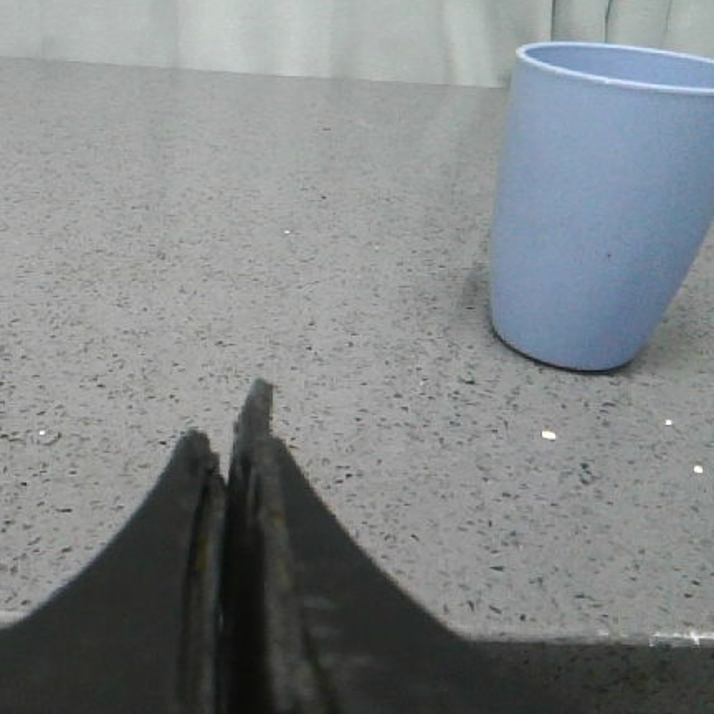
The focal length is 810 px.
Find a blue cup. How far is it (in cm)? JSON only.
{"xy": [625, 136], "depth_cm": 24.8}
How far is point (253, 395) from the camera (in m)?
0.144
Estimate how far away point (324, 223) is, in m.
0.421
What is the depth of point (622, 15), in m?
0.740
